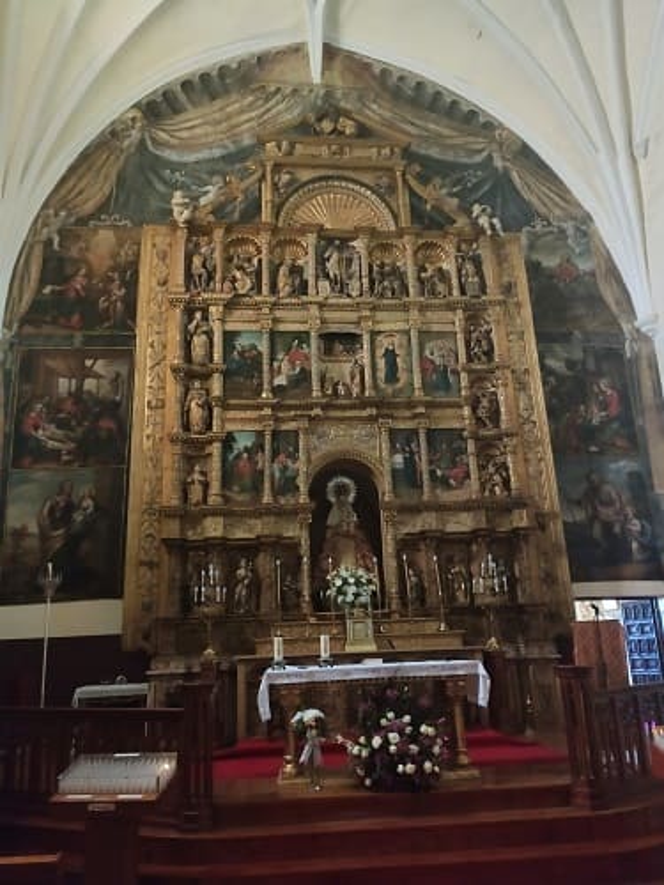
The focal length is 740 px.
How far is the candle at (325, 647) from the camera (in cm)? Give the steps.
Edges: (325, 633), (325, 661)
Physical size ~ 31.7 cm
Size in the image = 661 - 633 = 28 px
Distance = focal length * physical size / size in the image = 740 * 31.7 / 28 = 837.8 cm
